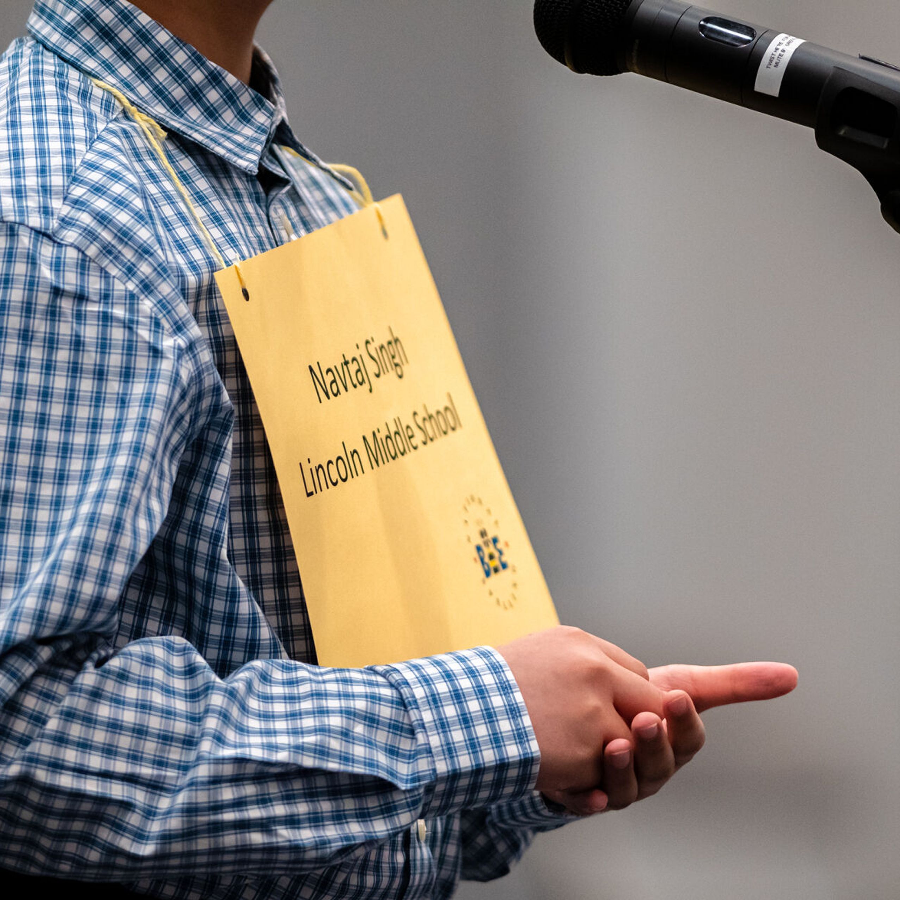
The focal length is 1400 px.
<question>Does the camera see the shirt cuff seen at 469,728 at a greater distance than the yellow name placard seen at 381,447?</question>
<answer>Nope</answer>
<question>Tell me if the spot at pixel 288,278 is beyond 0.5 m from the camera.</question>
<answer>Yep</answer>
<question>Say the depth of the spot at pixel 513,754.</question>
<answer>67.3 cm</answer>
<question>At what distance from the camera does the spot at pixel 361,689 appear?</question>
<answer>67.3 cm</answer>
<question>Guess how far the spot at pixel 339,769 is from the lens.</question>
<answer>64.4 cm</answer>
